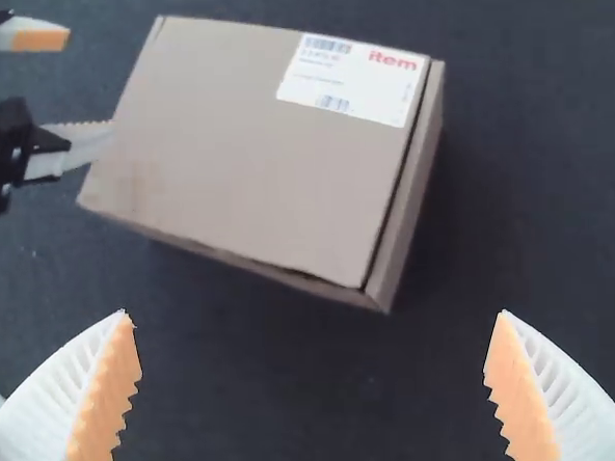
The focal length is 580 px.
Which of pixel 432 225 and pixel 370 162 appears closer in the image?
pixel 370 162

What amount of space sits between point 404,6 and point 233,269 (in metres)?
0.23

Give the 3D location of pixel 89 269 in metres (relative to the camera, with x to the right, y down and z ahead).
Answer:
(-0.162, 0.029, 0.399)

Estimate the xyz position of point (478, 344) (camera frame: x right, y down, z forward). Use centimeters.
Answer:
(10.4, 6.9, 33.1)

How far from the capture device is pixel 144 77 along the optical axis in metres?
0.31

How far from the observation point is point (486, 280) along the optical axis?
0.34 meters

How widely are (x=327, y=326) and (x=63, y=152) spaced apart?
19.1 centimetres

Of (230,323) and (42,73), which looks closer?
(230,323)

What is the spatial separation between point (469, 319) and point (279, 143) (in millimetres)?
158

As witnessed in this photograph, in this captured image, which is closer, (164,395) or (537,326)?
(537,326)

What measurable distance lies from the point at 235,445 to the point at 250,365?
0.182ft

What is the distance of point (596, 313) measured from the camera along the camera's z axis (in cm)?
31.7

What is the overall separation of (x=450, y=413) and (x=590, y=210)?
160 mm

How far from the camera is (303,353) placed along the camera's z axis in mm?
352

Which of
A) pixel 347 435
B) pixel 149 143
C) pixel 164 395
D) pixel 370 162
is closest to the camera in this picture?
pixel 370 162

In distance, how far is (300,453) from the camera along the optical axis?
33.7cm

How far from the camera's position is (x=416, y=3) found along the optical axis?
0.39 m

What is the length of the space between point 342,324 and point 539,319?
125 millimetres

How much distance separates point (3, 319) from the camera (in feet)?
1.34

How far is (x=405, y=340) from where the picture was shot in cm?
34.1

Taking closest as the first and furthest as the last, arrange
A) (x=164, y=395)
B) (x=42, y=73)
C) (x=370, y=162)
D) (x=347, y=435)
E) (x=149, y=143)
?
(x=370, y=162) < (x=149, y=143) < (x=347, y=435) < (x=164, y=395) < (x=42, y=73)

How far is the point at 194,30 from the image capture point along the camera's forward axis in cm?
31.5

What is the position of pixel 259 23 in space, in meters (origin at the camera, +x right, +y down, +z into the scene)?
(-0.037, -0.161, 0.416)
